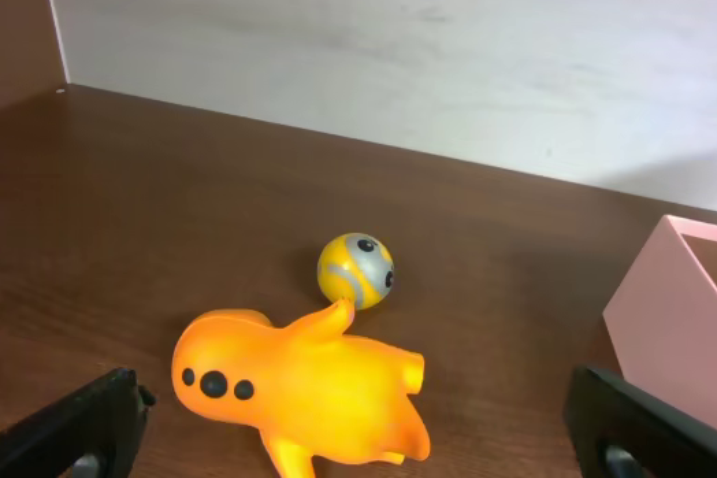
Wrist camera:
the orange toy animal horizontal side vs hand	Left
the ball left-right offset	Left 3 mm
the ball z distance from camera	307 mm
